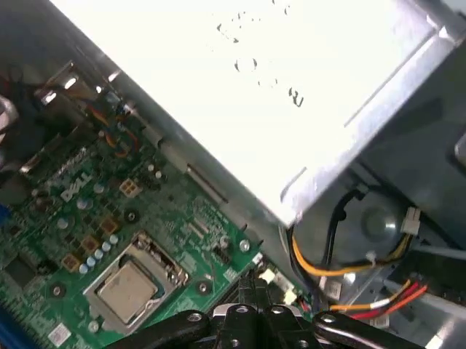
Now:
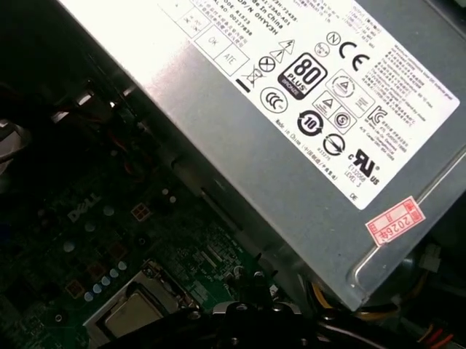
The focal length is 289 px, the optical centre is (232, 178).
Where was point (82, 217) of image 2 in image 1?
[75, 196]
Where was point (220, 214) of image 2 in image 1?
[205, 188]
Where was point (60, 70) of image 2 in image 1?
[42, 53]
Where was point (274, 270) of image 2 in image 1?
[260, 239]
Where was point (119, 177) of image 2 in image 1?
[108, 157]
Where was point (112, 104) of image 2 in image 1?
[98, 89]
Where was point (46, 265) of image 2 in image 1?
[43, 242]
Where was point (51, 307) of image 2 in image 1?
[49, 281]
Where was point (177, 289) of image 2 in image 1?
[166, 259]
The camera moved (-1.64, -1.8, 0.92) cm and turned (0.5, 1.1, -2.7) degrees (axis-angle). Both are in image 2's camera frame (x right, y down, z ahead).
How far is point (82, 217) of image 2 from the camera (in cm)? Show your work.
Match in image 1: (75, 196)
Lens distortion: small
Corrected for the turn = (75, 196) rotated by (-0.5, -1.1, 2.7) degrees = (67, 191)
Disparity in y = 191 - 217 = -26 px
Pixels from centre = 191 - 178 = 13 px
Depth = (focal length * move down - pixels from centre * move ahead) / disparity = (289 * (-1.8) - 13 * 0.92) / (-26) = (-520.2 - 11.96) / (-26) = -532.16 / (-26) = 20.5 cm
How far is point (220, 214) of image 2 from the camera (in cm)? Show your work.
Match in image 1: (205, 188)
Lens distortion: small
Corrected for the turn = (205, 188) rotated by (-0.5, -1.1, 2.7) degrees = (199, 189)
Disparity in y = 189 - 214 = -25 px
Pixels from centre = 189 - 178 = 11 px
Depth = (focal length * move down - pixels from centre * move ahead) / disparity = (289 * (-1.8) - 11 * 0.92) / (-25) = (-520.2 - 10.12) / (-25) = -530.32 / (-25) = 21.2 cm
